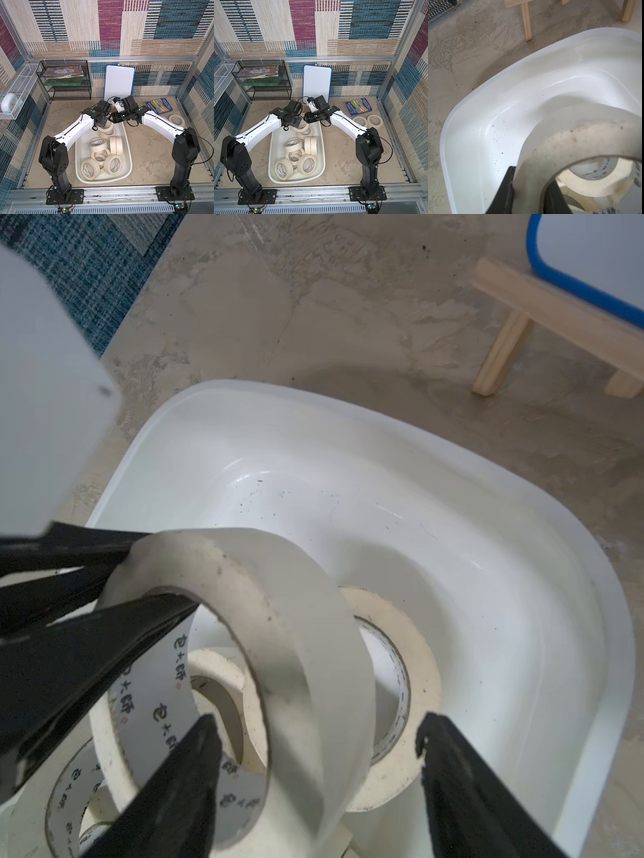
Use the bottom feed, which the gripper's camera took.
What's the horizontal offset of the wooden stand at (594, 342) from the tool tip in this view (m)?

Should be 0.132 meters right.

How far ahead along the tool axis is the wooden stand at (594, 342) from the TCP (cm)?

13.5 centimeters in the pointing direction.

